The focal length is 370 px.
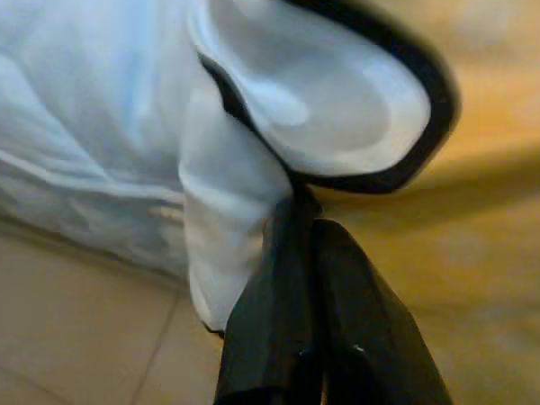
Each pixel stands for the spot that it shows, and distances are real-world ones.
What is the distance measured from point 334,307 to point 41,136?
16.4 cm

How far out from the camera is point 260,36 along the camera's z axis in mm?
70

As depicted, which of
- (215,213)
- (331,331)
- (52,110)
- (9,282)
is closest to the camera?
(331,331)

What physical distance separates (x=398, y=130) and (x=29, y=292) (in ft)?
3.597

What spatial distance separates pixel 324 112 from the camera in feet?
0.241

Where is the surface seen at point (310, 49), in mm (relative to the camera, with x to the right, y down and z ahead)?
(8, -29, 68)

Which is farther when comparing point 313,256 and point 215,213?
point 215,213

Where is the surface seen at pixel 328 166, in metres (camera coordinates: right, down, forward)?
(0.013, -0.008, 0.082)

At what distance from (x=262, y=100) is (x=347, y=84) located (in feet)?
0.061

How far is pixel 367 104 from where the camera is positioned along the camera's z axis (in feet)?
0.225

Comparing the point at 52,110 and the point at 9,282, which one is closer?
the point at 52,110

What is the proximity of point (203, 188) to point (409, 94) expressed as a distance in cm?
5.9

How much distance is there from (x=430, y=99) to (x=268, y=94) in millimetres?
32

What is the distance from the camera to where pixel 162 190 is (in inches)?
6.25

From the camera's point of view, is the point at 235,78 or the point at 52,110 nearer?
the point at 235,78

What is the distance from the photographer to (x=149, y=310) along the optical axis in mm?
853

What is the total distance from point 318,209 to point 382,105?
3.4cm

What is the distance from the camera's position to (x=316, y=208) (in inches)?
3.61

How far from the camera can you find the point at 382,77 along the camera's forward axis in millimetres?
65

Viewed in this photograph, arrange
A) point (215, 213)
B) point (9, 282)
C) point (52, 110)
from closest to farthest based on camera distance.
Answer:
1. point (215, 213)
2. point (52, 110)
3. point (9, 282)

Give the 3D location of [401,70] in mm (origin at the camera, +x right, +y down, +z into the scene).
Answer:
(24, -24, 64)

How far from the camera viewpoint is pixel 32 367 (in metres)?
0.858

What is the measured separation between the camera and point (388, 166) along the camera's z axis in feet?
0.244
